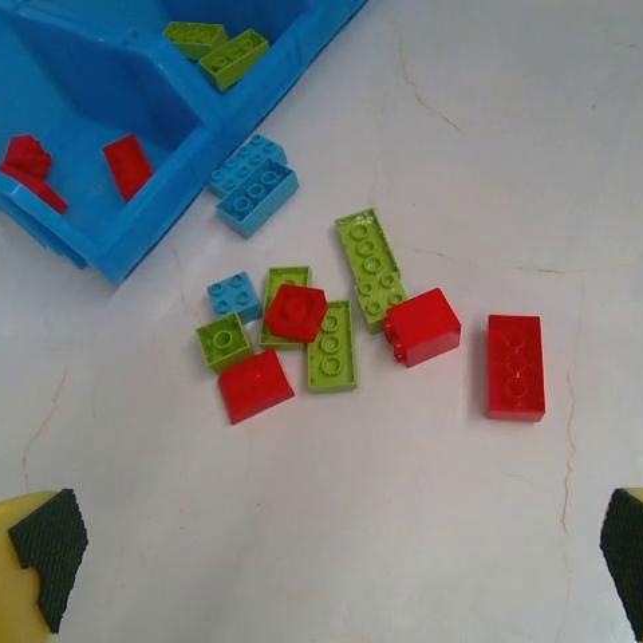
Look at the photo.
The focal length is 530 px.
Whether the lime square brick at (224, 340) is to the gripper's right.
Answer:
no
Hey, is the hand aimed at the long lime brick at (331, 354) to within about 0.05 meters?
Answer:
no
What's the depth to the lime square brick at (224, 340)? No need to be exact.
Answer:
0.37 meters
